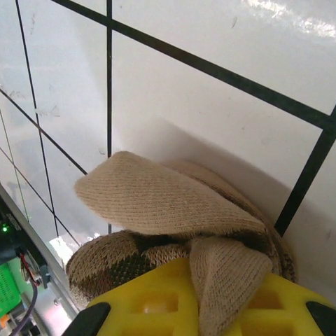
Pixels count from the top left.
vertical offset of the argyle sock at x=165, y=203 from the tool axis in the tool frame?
Up 2.8 centimetres

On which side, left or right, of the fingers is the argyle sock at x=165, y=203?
Left

